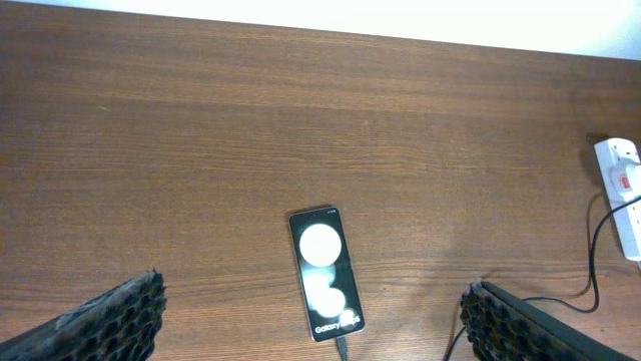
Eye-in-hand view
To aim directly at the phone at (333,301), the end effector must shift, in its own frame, down.
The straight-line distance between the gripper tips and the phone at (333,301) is 35.3 centimeters.
